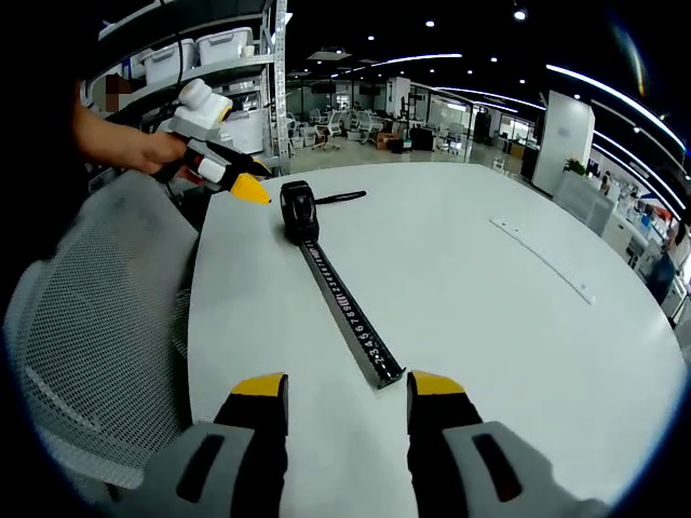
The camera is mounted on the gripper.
Which of these is closer to the viewer: the case seen at 299,205 or the blade seen at 342,308? Format: JSON
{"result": "blade"}

Can you estimate how far the case seen at 299,205 is from the blade seen at 342,308? Measure in millimeters. Format: JSON
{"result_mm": 165}

How much distance separates the camera from pixel 212,439? Measure in millimeters. Format: JSON
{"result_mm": 47}

Straight-line distance, pixel 374,399 to pixel 337,463? Measure in millimeters. Format: JSON
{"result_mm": 66}

Which is the far one, pixel 289,254 or pixel 374,399? Format: JSON
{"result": "pixel 289,254"}

Please tell me the depth of pixel 337,463 as seen from the camera. Measure in millimeters. Format: JSON
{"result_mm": 128}

How far does the camera sit from pixel 429,395? Measure in millimeters. Format: JSON
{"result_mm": 78}

